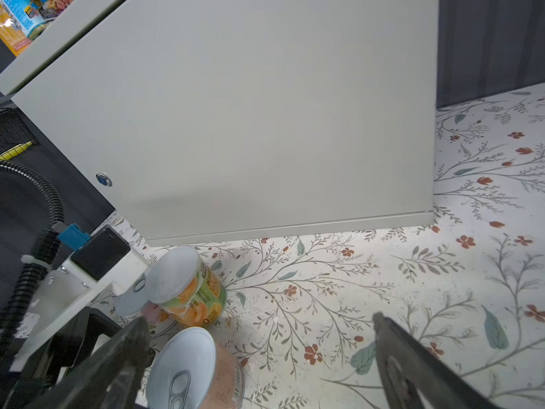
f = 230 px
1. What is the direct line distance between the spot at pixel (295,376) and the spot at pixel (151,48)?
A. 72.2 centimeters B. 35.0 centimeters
B. 35.0 centimeters
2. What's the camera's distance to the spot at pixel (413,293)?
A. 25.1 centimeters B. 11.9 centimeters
A. 25.1 centimeters
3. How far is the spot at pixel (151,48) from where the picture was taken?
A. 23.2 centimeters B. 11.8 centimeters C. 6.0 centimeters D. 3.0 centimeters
A. 23.2 centimeters
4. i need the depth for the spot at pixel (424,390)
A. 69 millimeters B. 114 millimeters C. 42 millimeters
A. 69 millimeters
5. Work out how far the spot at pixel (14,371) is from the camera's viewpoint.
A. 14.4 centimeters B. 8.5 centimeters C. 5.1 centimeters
A. 14.4 centimeters
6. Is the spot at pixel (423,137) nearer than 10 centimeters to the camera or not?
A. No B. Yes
A. No
